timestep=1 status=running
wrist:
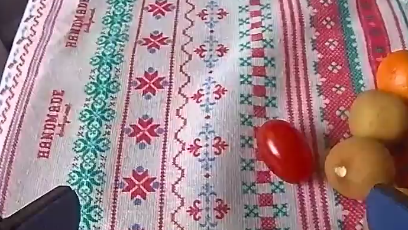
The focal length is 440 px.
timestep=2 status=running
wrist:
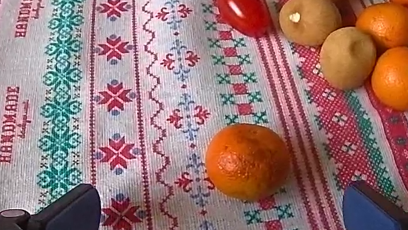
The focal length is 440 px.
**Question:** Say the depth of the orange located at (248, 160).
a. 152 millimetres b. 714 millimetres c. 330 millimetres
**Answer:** a. 152 millimetres

